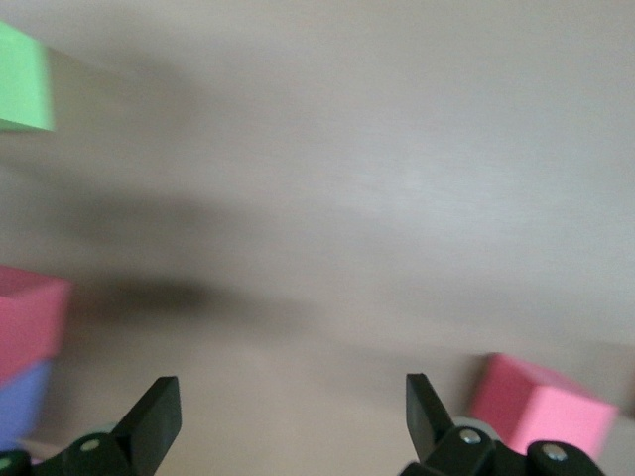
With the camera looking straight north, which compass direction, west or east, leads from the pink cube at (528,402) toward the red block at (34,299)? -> west
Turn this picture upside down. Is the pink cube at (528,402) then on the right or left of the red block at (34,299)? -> left
